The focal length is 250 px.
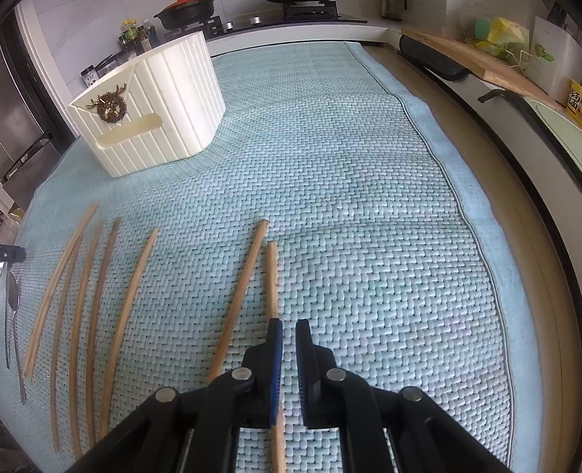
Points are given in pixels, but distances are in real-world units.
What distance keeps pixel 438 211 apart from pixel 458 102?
0.271m

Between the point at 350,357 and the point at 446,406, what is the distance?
7.0 cm

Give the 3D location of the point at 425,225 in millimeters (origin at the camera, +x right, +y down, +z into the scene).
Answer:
(102, -10, 167)

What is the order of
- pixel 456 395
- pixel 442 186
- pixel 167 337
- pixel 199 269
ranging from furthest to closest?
1. pixel 442 186
2. pixel 199 269
3. pixel 167 337
4. pixel 456 395

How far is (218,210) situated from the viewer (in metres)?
0.197

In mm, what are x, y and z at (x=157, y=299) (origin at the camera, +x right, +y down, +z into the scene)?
(-98, 44, 157)

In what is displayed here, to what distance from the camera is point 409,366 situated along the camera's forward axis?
11.4 centimetres

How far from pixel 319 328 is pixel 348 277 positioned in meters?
0.038

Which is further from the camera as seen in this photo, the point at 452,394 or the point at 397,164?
the point at 397,164

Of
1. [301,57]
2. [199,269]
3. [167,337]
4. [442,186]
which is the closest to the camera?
[167,337]

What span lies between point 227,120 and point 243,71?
22.6 cm

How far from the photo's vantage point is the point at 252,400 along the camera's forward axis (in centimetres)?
6.5

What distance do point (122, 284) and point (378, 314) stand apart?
0.640 ft

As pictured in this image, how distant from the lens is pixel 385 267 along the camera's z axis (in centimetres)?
15.1

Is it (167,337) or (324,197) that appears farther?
(324,197)

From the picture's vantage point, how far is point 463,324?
0.398 feet

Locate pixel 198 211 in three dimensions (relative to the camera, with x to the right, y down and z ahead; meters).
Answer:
(-0.078, -0.023, 0.200)

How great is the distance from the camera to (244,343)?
0.134 metres

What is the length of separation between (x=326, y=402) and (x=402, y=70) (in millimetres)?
529

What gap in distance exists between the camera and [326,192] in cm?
19.5

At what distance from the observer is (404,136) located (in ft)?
0.757

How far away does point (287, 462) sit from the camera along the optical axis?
0.091m
